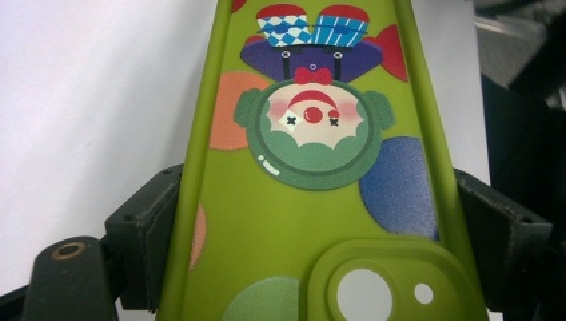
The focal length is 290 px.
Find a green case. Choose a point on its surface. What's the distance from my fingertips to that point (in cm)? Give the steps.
Where the fingertips would meet: at (307, 179), depth ≈ 11.4 cm
Green case: at (321, 236), depth ≈ 6.8 cm
Ahead = object depth - fingertip depth = 6.8 - 11.4 = -4.6 cm
Right of the fingertips ≈ -0.1 cm
Down from the fingertips ≈ 1.0 cm
Straight-line distance = √(ahead² + right² + down²) = √((-4.6)² + (-0.1)² + 1.0²) = 4.7 cm
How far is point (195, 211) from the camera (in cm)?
7.1
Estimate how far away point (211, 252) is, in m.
0.067
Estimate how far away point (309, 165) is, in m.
0.075
